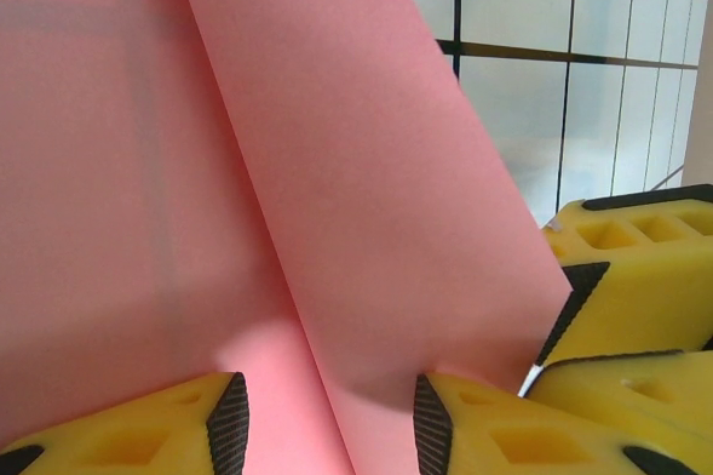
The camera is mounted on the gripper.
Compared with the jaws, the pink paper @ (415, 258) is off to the right.
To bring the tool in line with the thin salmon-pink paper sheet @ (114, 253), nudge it left.
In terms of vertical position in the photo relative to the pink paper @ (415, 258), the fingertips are further down.
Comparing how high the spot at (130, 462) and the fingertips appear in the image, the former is lower.
